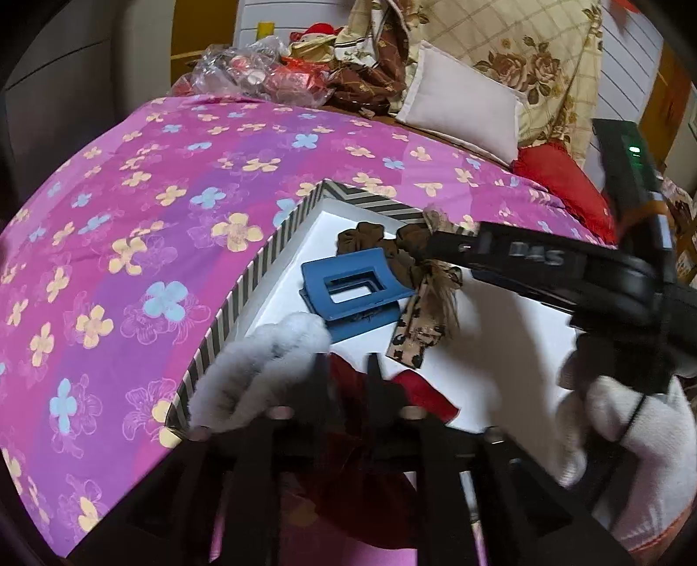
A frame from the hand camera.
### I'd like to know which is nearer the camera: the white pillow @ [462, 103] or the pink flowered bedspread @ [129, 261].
Closer: the pink flowered bedspread

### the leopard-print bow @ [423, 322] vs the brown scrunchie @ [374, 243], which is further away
That would be the brown scrunchie.

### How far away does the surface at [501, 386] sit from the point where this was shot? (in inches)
The camera is 6.8 in from the surface at [501, 386].

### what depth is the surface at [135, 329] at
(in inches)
Approximately 5.8 in.

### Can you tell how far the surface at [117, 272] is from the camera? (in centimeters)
I'd say 16.9 cm.

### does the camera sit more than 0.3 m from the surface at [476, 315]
no

